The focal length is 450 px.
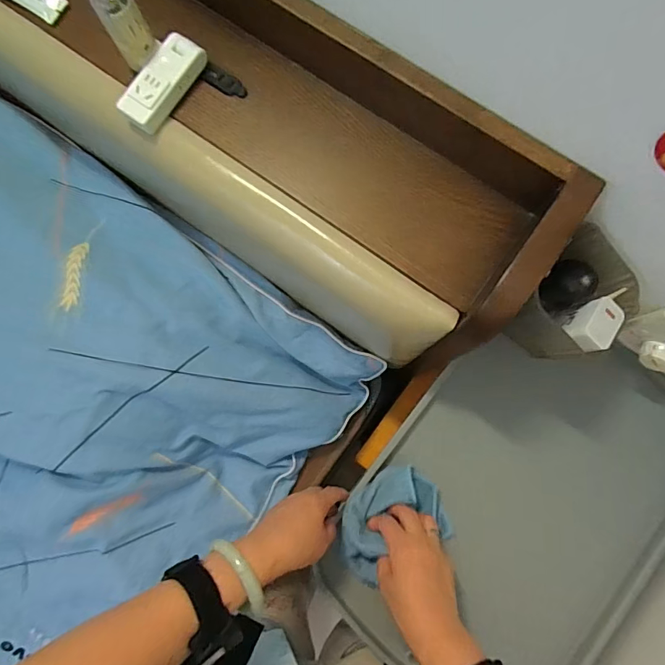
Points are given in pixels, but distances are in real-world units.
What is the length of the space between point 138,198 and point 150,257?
0.340ft

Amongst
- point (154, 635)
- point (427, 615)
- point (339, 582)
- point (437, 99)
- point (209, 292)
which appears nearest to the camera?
point (154, 635)

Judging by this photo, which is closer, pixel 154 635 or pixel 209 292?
pixel 154 635

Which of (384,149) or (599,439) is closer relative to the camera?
(384,149)

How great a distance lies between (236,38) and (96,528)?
2.001 ft

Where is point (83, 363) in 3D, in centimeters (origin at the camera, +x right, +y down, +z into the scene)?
(-30.3, 3.7, 54.3)

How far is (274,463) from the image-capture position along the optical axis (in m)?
0.640

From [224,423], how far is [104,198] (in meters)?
0.347

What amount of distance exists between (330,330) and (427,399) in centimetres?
15.9

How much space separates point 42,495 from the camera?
0.579 metres

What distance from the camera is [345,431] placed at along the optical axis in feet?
2.168

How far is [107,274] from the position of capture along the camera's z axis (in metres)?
0.573

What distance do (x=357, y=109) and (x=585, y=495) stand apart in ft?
1.679

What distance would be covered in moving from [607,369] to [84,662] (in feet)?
1.903

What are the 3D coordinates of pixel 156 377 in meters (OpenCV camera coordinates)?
(-0.221, 0.056, 0.558)

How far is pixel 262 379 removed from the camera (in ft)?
1.989

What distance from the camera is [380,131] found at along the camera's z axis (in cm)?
41.8

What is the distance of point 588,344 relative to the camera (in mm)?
384

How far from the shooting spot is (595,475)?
0.539m

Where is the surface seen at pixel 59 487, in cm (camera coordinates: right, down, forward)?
(-35.1, 19.9, 57.2)

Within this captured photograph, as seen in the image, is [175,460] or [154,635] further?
[175,460]

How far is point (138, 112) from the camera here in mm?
412

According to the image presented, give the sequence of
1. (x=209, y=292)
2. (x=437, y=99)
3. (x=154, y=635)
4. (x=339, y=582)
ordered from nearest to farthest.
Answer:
(x=154, y=635), (x=437, y=99), (x=339, y=582), (x=209, y=292)
